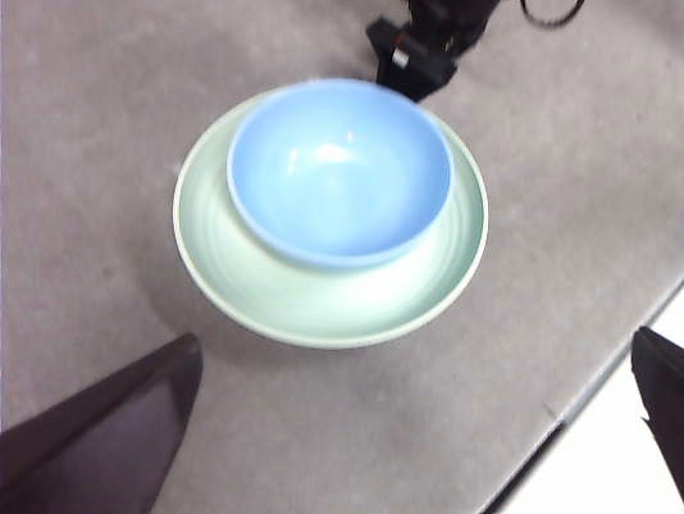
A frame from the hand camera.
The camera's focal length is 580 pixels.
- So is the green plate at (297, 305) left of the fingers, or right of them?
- Easy: left.
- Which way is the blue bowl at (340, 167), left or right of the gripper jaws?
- left
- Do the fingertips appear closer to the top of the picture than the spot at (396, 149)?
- No.
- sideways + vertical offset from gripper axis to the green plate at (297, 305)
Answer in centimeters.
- Move 7.0 centimeters left and 9.6 centimeters down.
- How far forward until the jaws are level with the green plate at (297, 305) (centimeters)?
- Around 18.3 centimeters forward.
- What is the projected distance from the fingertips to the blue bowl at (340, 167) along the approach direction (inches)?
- Approx. 11.2 inches.
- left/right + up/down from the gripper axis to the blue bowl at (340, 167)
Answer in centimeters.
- Go 5.7 centimeters left and 4.5 centimeters down.
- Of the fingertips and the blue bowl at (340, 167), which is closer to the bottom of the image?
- The fingertips are closer to the bottom edge than the blue bowl at (340, 167).
